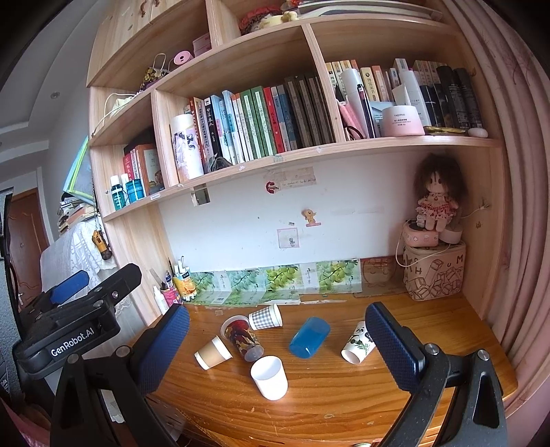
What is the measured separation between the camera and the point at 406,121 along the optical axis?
0.860ft

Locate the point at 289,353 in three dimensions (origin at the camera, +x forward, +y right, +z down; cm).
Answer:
(48.5, 2.8, 28.0)

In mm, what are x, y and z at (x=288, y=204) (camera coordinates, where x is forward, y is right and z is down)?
(688, 33, -124)

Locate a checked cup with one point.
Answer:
(265, 316)

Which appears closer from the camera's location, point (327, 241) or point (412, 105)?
point (412, 105)

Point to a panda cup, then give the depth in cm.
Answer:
(357, 344), 39.4 cm

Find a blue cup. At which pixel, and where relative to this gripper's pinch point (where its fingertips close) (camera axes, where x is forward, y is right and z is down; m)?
(309, 337), offset (0.332, 0.072, 0.187)

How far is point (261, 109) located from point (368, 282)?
0.648m

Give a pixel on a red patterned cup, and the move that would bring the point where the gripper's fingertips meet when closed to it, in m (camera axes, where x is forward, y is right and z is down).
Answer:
[242,338], offset (0.354, -0.091, 0.201)

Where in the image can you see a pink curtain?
[516, 240]

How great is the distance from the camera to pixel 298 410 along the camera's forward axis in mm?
319

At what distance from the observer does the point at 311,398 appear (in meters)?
0.342

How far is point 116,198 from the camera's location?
58.4cm

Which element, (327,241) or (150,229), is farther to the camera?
(150,229)

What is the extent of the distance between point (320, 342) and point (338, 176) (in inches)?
18.83

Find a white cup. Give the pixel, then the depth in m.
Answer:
(269, 376), 0.334 m

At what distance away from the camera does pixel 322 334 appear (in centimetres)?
47.5

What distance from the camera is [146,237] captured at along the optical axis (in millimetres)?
749

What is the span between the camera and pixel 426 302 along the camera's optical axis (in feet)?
1.685

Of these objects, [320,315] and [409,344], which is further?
[320,315]

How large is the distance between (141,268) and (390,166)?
0.963m

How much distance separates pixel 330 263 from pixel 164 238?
0.708 metres

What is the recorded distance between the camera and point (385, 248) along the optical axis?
0.649 meters
